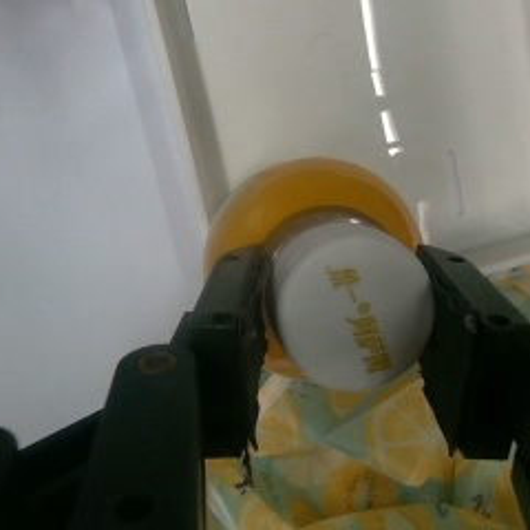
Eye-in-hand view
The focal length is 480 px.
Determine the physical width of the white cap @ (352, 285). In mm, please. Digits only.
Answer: 30
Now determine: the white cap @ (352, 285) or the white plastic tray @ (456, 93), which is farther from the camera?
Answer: white plastic tray
